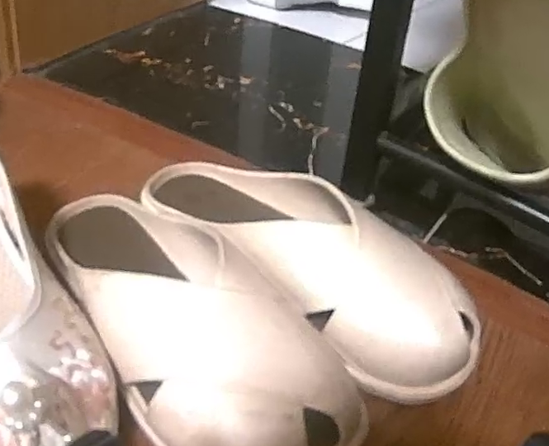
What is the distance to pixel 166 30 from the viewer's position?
68.4 cm

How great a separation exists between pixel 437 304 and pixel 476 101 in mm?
146

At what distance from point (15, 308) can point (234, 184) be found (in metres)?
0.179

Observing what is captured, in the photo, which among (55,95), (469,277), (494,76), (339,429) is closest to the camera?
(339,429)

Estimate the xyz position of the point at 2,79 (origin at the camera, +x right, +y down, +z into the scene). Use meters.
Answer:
(-0.276, -0.150, 0.567)

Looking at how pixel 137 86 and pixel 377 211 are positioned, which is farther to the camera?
pixel 137 86

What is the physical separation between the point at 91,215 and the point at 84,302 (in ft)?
0.296

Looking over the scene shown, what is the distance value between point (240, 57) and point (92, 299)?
40.3 centimetres

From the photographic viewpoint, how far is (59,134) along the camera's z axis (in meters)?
0.491

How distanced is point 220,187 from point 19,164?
172 millimetres

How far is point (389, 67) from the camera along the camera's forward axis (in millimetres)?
373

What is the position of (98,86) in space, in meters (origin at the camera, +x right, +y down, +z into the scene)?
(-0.169, -0.133, 0.563)

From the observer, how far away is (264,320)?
0.895ft

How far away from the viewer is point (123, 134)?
1.626ft

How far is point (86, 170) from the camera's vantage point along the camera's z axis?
0.450m

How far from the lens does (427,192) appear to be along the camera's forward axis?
0.460m

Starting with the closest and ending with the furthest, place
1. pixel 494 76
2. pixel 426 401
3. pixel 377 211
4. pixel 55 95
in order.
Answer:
pixel 426 401
pixel 494 76
pixel 377 211
pixel 55 95

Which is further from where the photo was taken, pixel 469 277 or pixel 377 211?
pixel 377 211

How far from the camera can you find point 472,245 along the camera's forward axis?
0.416 meters

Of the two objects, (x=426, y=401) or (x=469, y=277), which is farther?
(x=469, y=277)

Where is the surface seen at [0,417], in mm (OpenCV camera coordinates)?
(-110, 74, 216)

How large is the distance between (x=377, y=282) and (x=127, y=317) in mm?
124

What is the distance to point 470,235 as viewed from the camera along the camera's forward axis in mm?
425
